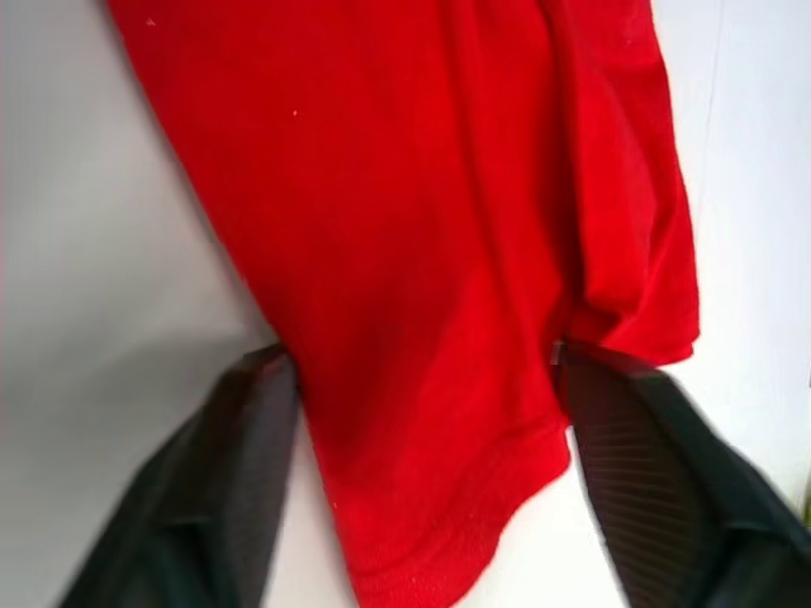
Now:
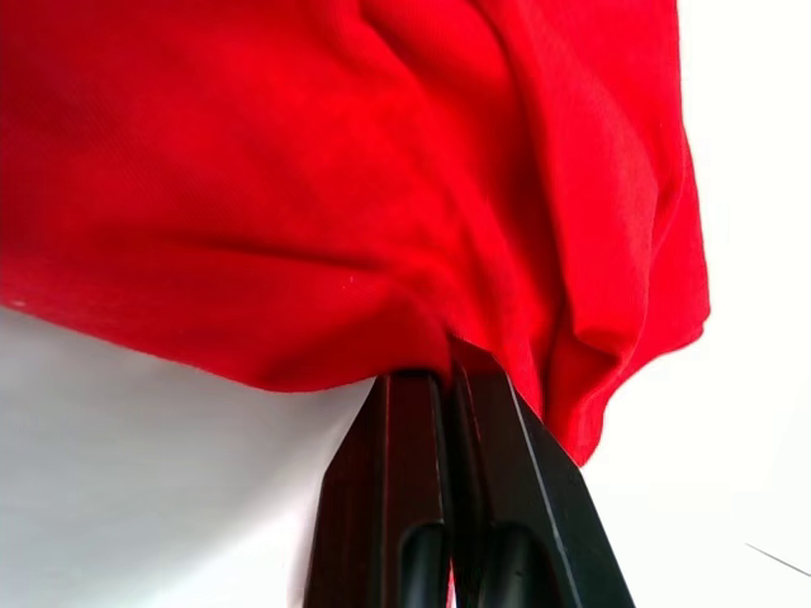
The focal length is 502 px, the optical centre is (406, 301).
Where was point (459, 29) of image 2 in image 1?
out of view
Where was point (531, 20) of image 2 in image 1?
out of view
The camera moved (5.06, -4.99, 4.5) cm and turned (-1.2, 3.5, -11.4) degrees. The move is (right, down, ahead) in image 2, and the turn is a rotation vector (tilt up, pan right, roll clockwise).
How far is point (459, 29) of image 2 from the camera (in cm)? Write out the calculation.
In image 1: out of view, so can't triangulate
Depth by eye ≈ 8.6 cm
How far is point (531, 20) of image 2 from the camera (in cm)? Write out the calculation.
In image 1: out of view, so can't triangulate
Depth by eye ≈ 9.1 cm
